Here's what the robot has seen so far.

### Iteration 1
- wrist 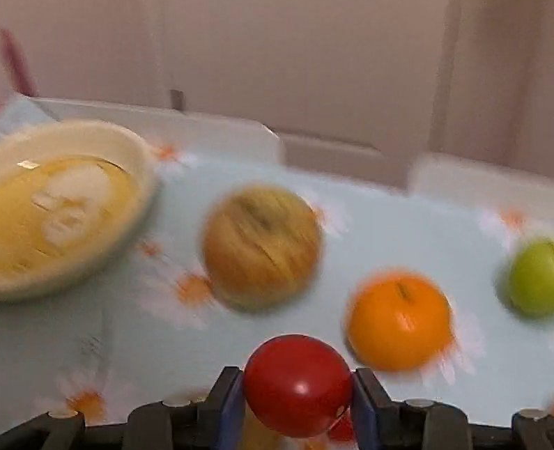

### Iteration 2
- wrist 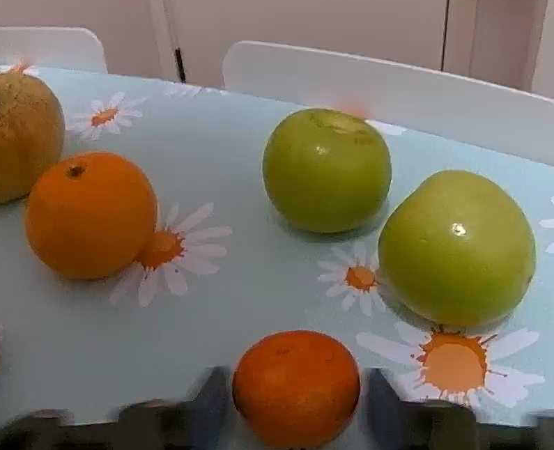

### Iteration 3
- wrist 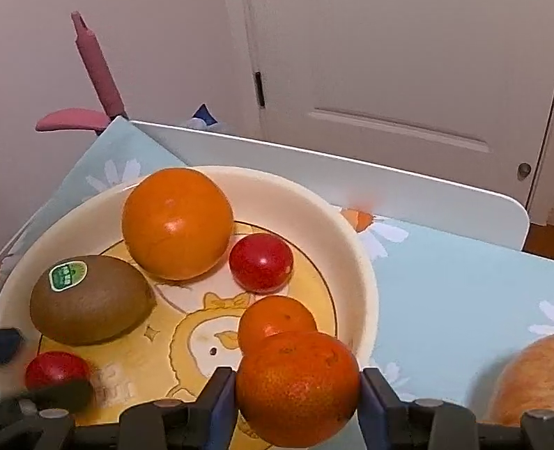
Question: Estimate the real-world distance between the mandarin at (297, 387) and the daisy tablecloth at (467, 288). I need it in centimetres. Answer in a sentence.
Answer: The distance is about 17.7cm.

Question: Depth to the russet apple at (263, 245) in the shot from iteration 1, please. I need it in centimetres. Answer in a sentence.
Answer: I'd say 27.9cm.

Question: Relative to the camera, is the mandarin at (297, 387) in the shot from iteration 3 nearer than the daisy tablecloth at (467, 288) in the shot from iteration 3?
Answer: yep

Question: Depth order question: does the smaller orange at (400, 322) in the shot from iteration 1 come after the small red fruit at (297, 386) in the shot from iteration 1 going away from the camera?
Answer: yep

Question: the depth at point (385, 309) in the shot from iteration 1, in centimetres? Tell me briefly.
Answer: 26.1cm, roughly.

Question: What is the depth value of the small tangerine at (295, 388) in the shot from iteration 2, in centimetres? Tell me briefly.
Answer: Looks like 12.3cm.

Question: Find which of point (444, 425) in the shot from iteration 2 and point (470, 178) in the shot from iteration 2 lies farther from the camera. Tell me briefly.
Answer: Point (470, 178) in the shot from iteration 2, I'd say.

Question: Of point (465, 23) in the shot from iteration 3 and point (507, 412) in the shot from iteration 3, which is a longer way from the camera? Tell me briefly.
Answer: Farther: point (465, 23) in the shot from iteration 3

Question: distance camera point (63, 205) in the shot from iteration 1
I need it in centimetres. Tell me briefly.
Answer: About 39.2cm.

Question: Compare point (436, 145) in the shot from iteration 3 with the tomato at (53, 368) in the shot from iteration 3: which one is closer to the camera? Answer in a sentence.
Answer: The tomato at (53, 368) in the shot from iteration 3 is in front.

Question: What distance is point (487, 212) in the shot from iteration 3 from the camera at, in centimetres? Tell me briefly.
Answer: Around 27.3cm.

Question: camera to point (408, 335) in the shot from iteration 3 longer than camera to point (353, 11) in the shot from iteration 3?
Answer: nope

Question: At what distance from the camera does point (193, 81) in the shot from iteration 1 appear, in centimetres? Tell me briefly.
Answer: Estimated at 145.9cm.

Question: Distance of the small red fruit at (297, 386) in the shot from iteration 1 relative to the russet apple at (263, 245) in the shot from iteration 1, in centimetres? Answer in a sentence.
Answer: I get 15.7cm.

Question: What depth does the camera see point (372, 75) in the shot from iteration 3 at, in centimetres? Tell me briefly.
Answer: Depth: 122.7cm.

